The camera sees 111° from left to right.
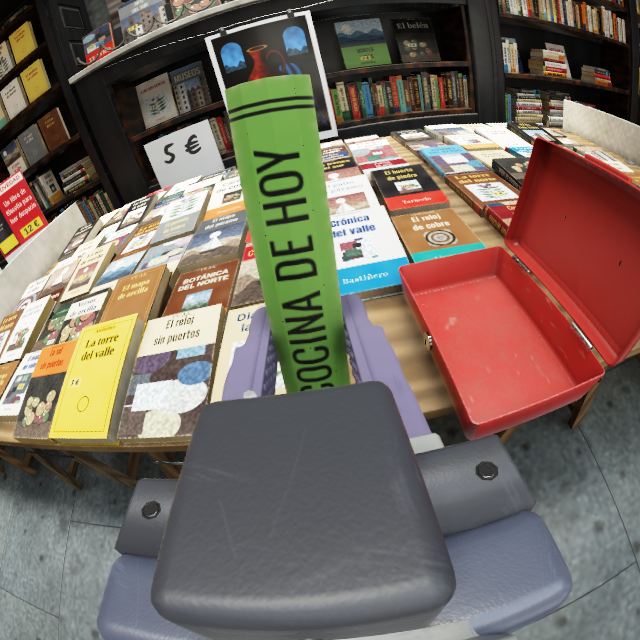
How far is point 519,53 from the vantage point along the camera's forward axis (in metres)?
1.400

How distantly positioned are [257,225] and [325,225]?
2.5 cm

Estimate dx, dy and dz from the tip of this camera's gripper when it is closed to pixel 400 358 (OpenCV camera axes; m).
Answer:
(0.104, 0.050, 0.224)

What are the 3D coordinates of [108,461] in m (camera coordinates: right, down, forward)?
(-0.943, 0.631, 1.164)

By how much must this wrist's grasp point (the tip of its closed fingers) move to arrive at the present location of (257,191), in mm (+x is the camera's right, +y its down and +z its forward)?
(-16, -43, -58)

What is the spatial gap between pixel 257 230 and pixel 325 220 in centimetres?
2.6

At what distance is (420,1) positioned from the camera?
40.46 inches

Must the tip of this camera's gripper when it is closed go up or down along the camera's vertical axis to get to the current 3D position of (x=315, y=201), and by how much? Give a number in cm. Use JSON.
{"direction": "up", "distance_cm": 4.0}

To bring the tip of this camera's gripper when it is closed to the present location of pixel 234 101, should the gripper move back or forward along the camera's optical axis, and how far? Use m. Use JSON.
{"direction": "back", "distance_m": 0.073}

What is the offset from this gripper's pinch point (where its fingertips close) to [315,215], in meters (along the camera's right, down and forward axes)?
(0.004, -0.036, -0.053)

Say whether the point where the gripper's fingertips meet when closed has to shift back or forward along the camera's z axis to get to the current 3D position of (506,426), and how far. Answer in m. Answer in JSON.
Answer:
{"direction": "forward", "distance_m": 0.112}

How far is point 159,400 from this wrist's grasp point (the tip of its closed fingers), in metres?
0.323

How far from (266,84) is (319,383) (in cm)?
12.4

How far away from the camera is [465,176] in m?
0.711

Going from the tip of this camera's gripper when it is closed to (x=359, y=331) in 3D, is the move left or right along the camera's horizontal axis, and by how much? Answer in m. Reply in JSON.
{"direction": "right", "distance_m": 0.021}

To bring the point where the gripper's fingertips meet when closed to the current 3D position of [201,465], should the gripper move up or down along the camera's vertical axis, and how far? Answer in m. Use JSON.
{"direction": "down", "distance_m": 0.021}

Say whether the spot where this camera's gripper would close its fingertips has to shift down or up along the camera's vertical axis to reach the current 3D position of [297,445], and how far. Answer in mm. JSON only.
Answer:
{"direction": "down", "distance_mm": 19}

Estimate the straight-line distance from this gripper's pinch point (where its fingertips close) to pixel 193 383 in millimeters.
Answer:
292

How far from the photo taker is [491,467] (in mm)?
53

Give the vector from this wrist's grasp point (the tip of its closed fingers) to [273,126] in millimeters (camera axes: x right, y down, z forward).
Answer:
(-10, -64, -70)
